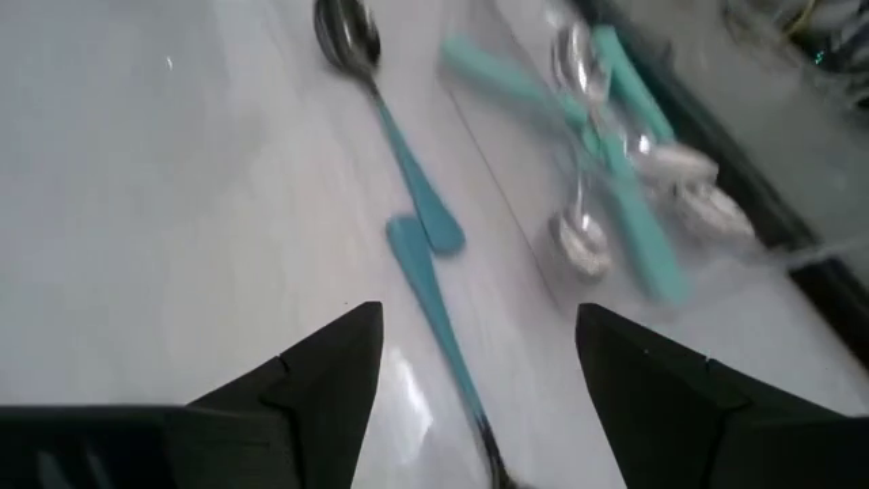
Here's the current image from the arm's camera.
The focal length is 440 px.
Input: tcp to the silver spoon at (348,38) along the approach axis, how far
Output: 0.220 m.
Input: tcp to the teal handle at (405,235) along the approach axis, how far
Output: 0.135 m.
Input: State the lateral offset of the teal handle at (405,235) with respect to the gripper tips.
Output: From here, 0.030 m left.
Input: Which way is the silver spoon at (348,38) from the gripper, left or right?
Output: Confirmed: left.
